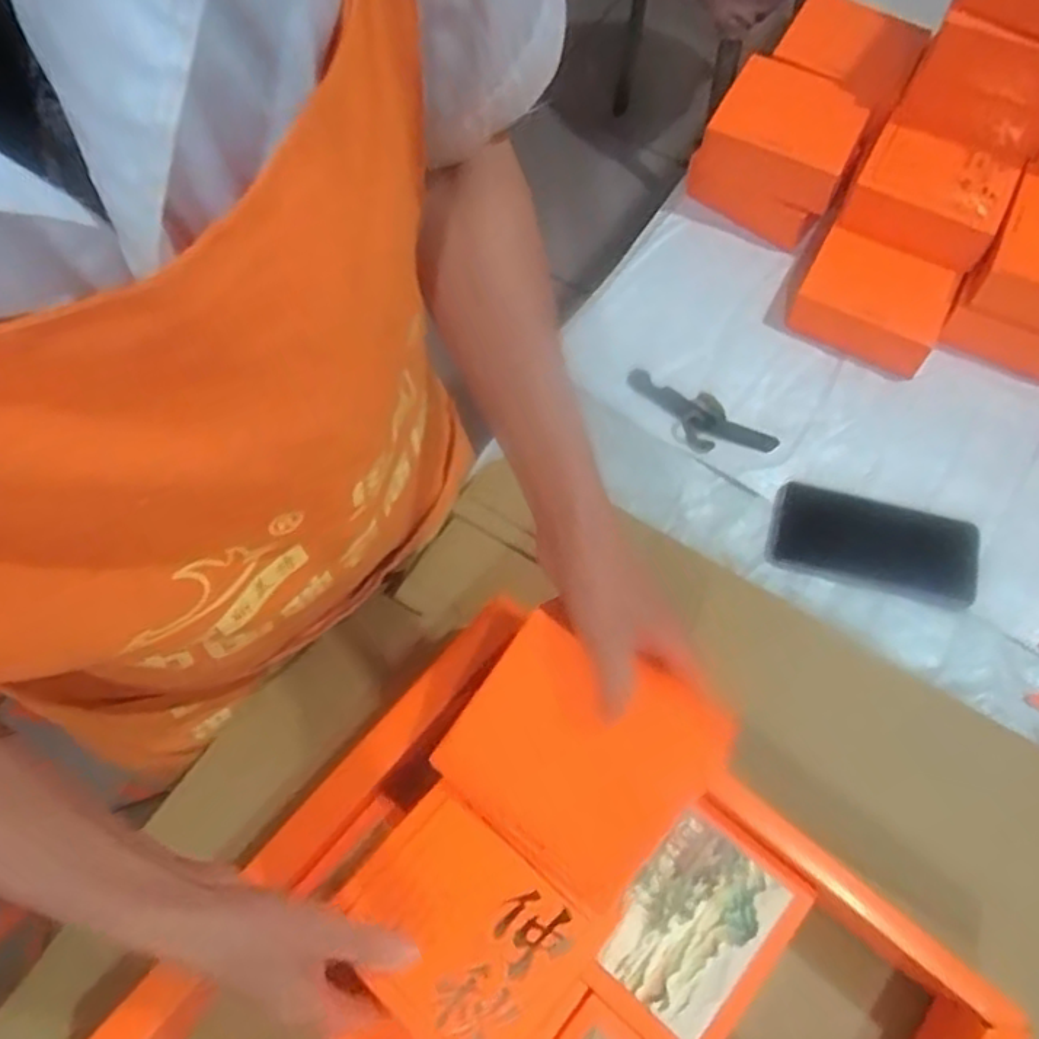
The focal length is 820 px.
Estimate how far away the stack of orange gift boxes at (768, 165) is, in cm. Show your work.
Edge pixels: (823, 77), (738, 225)
True size parallel to the image plane ≈ 16.7 cm
Apparent size = sqrt((823 - 738)^2 + (225 - 77)^2) = 171 px
Depth = focal length * true size / apparent size = 820 * 16.7 / 171 = 80.1 cm
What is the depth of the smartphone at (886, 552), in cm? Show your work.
Edge pixels: (771, 519), (978, 568)
True size parallel to the image plane ≈ 17.9 cm
Apparent size = sqrt((978 - 771)^2 + (568 - 519)^2) = 213 px
Depth = focal length * true size / apparent size = 820 * 17.9 / 213 = 68.9 cm
